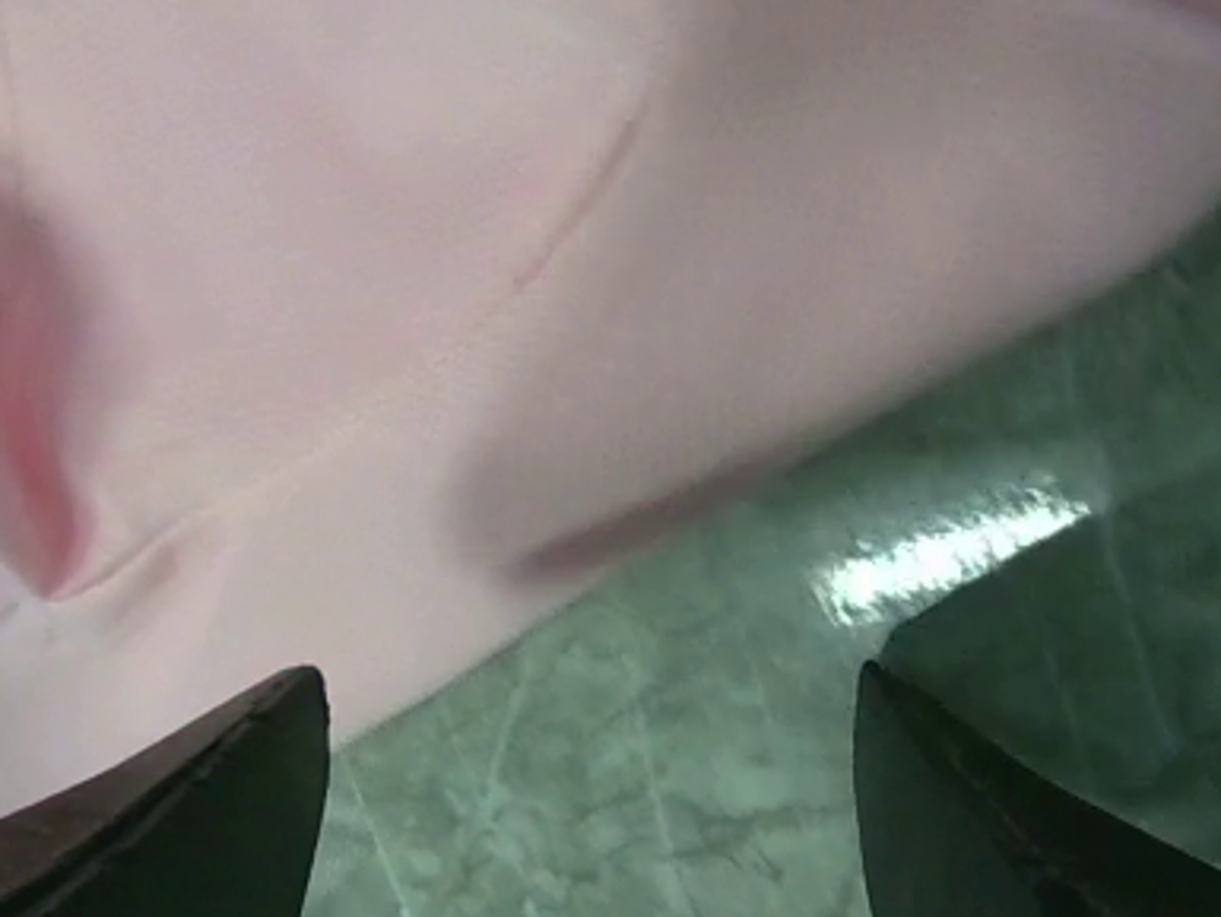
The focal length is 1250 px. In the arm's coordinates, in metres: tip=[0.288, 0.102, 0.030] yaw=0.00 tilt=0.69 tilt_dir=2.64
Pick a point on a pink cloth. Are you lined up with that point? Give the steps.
Pink cloth: pixel (388, 207)
Going straight down, the gripper lands at: (683, 620)
Error right in the picture ~ -0.042 m
Error up in the picture ~ 0.048 m
Picture right, in the arm's axes = (cos(yaw), sin(yaw)) = (cos(0.00), sin(0.00)) = (1.000, 0.000)
Picture up, in the arm's axes = (-sin(yaw), cos(yaw)) = (0.000, 1.000)
Move = error right * picture right + error up * picture up = -0.042 * (1.000, 0.000) + 0.048 * (0.000, 1.000) = (-0.042, 0.048) m
New position = tip + move = (0.288, 0.102) + (-0.042, 0.048) = (0.246, 0.150) m
Distance to move = sqrt((-0.042)**2 + 0.048**2) = 0.064 m
Lined up (within 0.02 m)? 0.064 >= 0.02, so no
